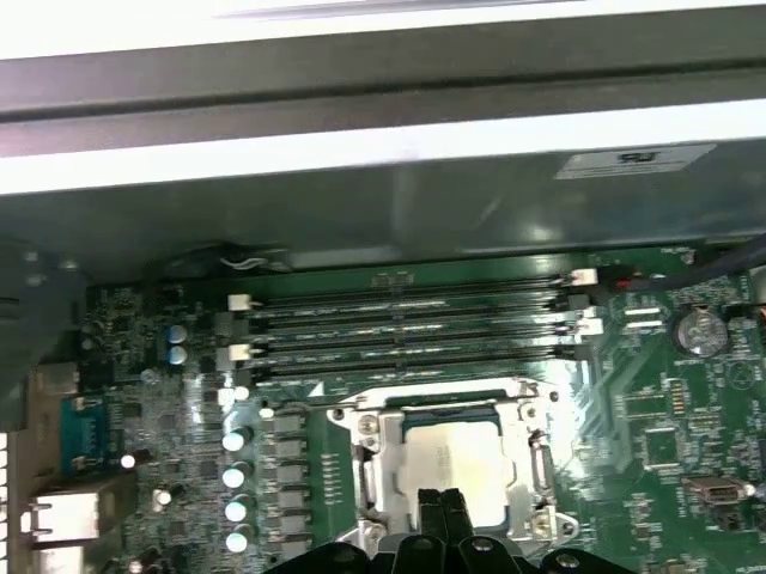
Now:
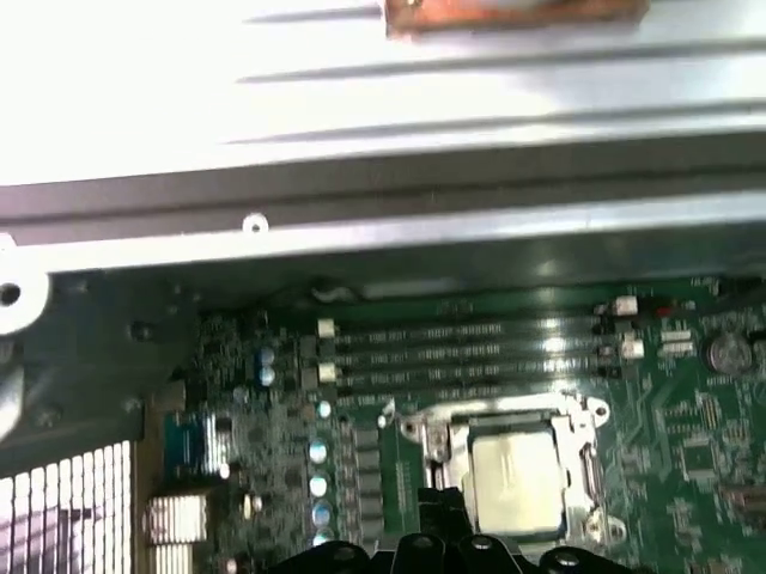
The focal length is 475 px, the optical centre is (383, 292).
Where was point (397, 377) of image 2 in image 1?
[326, 357]
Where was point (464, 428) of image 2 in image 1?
[399, 415]
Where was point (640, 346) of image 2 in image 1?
[601, 323]
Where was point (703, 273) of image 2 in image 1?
[677, 240]
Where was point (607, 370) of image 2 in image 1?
[562, 350]
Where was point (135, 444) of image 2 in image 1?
[15, 434]
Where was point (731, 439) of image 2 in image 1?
[700, 427]
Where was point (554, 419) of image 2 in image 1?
[501, 404]
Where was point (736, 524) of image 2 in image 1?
[700, 520]
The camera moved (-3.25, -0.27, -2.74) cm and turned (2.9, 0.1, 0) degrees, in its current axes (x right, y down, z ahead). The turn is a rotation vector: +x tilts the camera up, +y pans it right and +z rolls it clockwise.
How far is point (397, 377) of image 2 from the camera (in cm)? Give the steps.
Same point in image 1: (326, 357)
Lens distortion: small
Corrected for the turn = (326, 357) rotated by (-2.9, -0.1, 0) degrees = (325, 382)
Shift in x = 325 − 397 = -72 px
Pixels from centre = 325 − 383 = -58 px
Depth = (focal length × move right − pixels from centre × move ahead) ÷ shift = (475 × (-3.25) − (-58) × (-2.74)) ÷ (-72) = (-1543.75 − 158.92) ÷ (-72) = -1702.67 ÷ (-72) = 23.6 cm
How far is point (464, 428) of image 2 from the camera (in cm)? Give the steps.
Same point in image 1: (399, 415)
Lens distortion: small
Corrected for the turn = (399, 415) rotated by (-2.9, -0.1, 0) degrees = (398, 441)
Shift in x = 398 − 464 = -66 px
Pixels from centre = 398 − 383 = 15 px
Depth = (focal length × move right − pixels from centre × move ahead) ÷ shift = (475 × (-3.25) − 15 × (-2.74)) ÷ (-66) = (-1543.75 − (-41.1)) ÷ (-66) = -1502.65 ÷ (-66) = 22.8 cm
